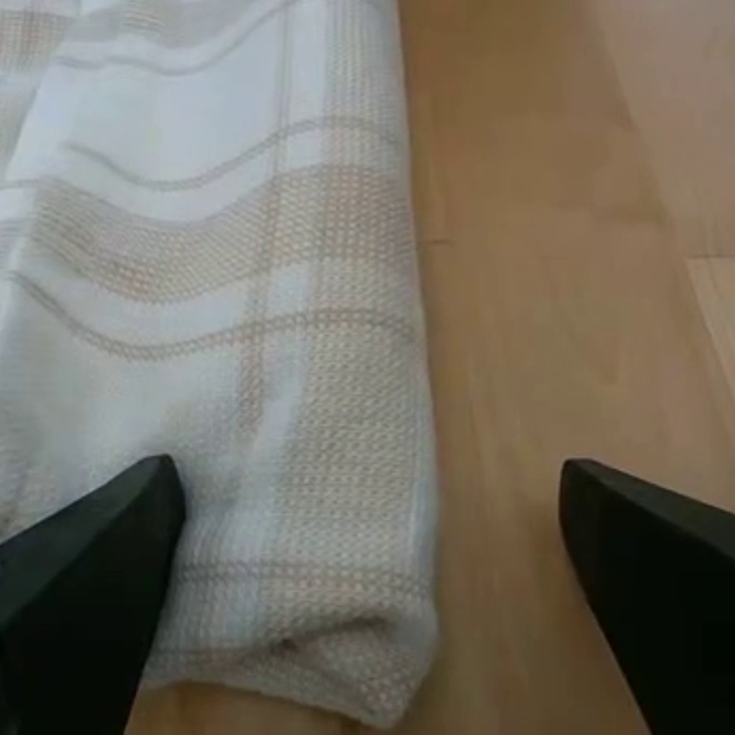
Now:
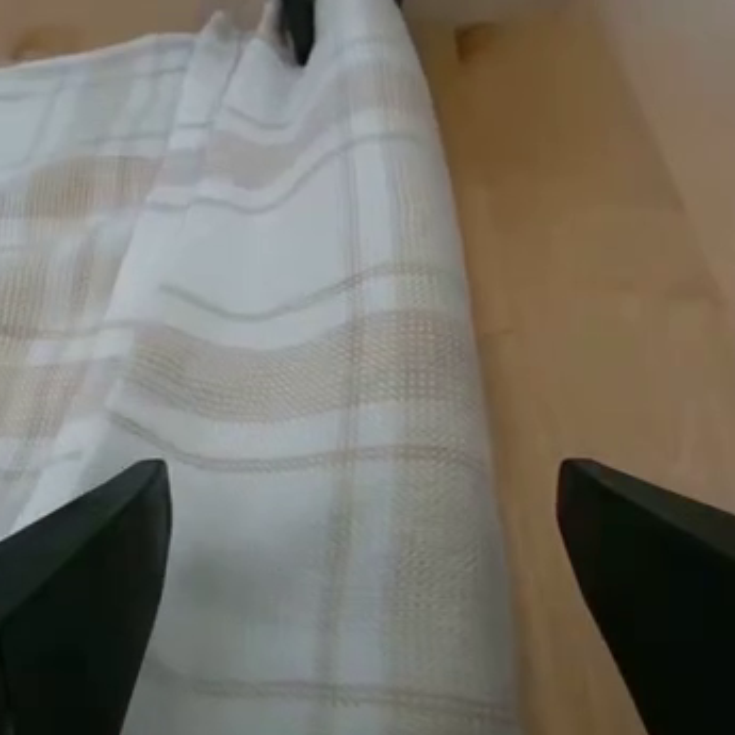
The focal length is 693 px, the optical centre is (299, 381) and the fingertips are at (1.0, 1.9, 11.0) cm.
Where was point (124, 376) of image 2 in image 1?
[27, 234]
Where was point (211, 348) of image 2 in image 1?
[124, 216]
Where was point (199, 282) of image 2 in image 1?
[112, 144]
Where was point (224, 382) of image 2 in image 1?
[137, 255]
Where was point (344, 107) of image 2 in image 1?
out of view
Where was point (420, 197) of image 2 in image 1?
[364, 55]
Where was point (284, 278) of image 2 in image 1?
[206, 141]
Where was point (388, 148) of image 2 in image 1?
[334, 2]
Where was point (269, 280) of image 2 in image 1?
[189, 144]
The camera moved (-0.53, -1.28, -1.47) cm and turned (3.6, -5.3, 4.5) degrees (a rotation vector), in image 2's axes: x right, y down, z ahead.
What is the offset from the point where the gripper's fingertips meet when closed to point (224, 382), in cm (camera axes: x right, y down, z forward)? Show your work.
Same point in image 1: (137, 255)
Lens distortion: small
Corrected for the turn = (137, 255) rotated by (-3.6, 5.3, -4.5) degrees = (197, 312)
Disparity in y = 312 − 382 = -70 px
Pixels from centre = 312 − 381 = -69 px
Depth = (focal length × move down − pixels from centre × move ahead) / disparity = (693 × (-1.28) − (-69) × (-1.47)) / (-70) = (-887.04 − 101.43) / (-70) = -988.47 / (-70) = 14.1 cm
Right of the camera = (x − centre x) × depth / focal length = (224 − 299) × 14.1 / 693 = -1.5 cm
Down from the camera = (y − centre y) × depth / focal length = (382 − 381) × 14.1 / 693 = 0.0 cm
Offset = (right, down, depth) − fingertips = (-1.5, 0.0, 14.1) − (1.0, 1.9, 11.0) = (-2.5, -1.9, 3.1) cm
Between the fingers? no
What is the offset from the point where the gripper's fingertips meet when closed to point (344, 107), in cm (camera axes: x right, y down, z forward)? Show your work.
Same point in image 1: out of view, so can't triangulate
Depth ≈ 17.3 cm
Right of the camera = (x − centre x) × depth / focal length = (344 − 299) × 17.3 / 693 = 1.1 cm
Down from the camera = (y − centre y) × depth / focal length = (107 − 381) × 17.3 / 693 = -6.8 cm
Offset = (right, down, depth) − fingertips = (1.1, -6.8, 17.3) − (1.0, 1.9, 11.0) = (0.1, -8.7, 6.3) cm
Between the fingers? no
